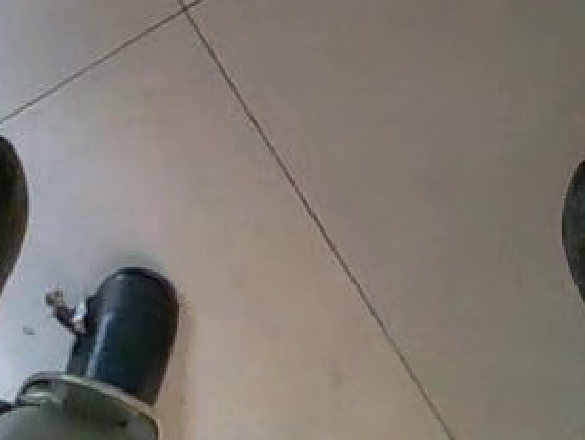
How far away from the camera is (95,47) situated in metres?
0.628

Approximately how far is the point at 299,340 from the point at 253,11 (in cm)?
25.1

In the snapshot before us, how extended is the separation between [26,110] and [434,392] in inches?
14.72

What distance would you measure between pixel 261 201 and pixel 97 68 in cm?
16.0

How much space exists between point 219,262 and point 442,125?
19.9cm

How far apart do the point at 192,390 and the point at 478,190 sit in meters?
0.263

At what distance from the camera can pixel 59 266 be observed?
25.19 inches

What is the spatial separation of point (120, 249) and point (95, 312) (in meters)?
0.050

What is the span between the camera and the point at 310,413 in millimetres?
663

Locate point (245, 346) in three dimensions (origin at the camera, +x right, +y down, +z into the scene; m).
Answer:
(-0.037, 0.093, 0.655)

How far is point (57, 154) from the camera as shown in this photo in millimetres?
632

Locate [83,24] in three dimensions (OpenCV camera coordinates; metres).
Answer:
(-0.160, -0.148, 0.625)

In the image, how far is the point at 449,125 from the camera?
655mm

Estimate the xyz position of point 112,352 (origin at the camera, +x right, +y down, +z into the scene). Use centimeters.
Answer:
(-12.8, 9.3, 61.1)

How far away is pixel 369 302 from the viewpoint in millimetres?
660

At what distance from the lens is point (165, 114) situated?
25.07 inches

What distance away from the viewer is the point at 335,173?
0.650 m

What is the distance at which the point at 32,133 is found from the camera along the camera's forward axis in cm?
62.9
